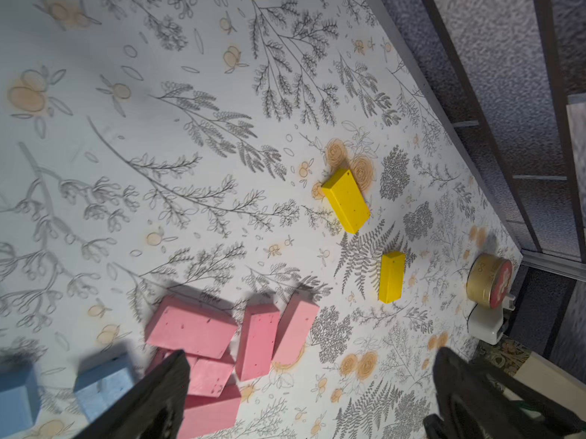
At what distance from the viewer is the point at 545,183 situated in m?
0.399

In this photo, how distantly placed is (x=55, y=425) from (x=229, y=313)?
0.122m

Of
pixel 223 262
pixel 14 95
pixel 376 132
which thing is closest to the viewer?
pixel 14 95

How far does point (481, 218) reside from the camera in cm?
45.2

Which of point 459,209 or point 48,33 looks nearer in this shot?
point 48,33

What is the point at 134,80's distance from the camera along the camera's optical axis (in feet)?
0.524

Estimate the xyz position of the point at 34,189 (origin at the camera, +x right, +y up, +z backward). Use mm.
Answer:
(-143, 16, -148)

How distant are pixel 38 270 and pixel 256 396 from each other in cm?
20.6

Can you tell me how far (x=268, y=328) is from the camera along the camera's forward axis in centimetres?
23.0

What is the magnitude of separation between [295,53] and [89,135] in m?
0.156

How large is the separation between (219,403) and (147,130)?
21.0 centimetres

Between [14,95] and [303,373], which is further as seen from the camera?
[303,373]

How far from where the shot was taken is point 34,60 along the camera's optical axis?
0.138 m

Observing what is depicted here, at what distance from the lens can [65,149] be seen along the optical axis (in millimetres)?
151

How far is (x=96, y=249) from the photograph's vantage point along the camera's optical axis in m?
0.168

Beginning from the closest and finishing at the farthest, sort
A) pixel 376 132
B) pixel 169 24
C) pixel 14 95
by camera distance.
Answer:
pixel 14 95 → pixel 169 24 → pixel 376 132

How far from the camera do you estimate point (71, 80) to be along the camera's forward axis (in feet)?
0.480

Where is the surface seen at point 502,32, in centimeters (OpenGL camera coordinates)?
(21.0, 17.6, -23.7)

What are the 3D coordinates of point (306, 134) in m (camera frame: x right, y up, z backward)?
(0.013, 0.073, -0.228)

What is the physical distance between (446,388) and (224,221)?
0.171 meters

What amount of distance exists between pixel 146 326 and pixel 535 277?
91.3 cm

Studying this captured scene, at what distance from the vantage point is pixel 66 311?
0.166 meters

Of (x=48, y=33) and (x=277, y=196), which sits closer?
(x=48, y=33)
